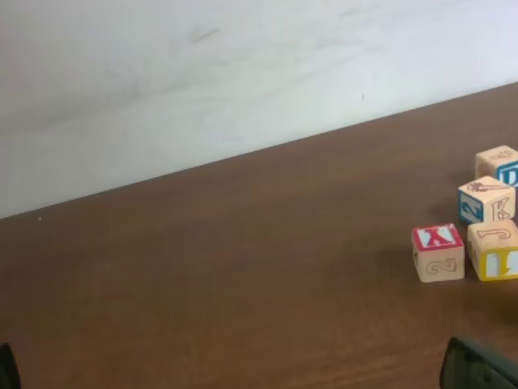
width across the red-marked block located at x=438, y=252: 3.4 centimetres
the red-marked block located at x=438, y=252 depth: 31.1 centimetres
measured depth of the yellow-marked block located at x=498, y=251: 29.6 centimetres
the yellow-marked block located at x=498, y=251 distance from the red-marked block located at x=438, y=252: 3.8 centimetres
